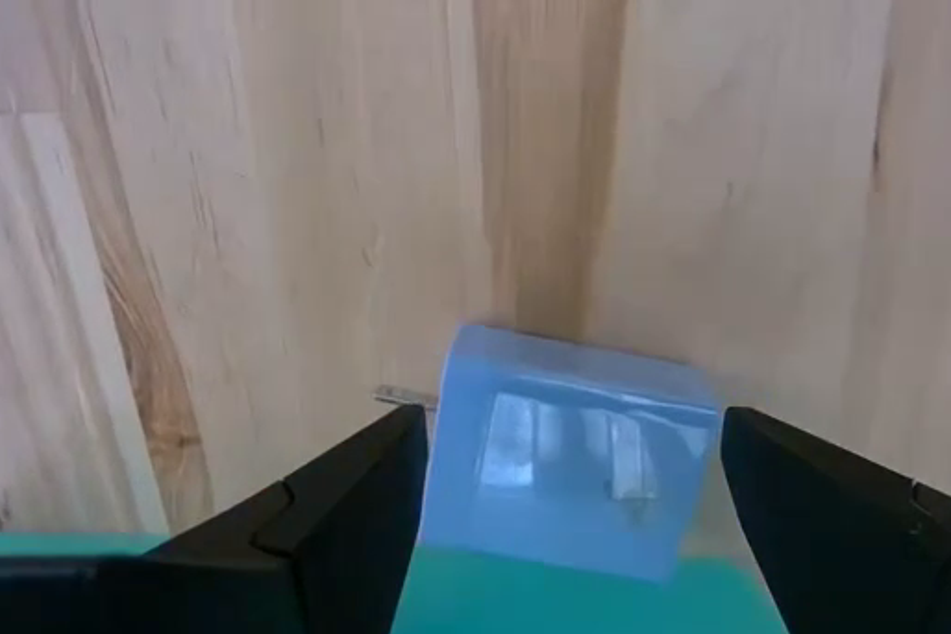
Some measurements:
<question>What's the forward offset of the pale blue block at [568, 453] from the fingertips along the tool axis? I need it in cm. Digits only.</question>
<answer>2.1</answer>
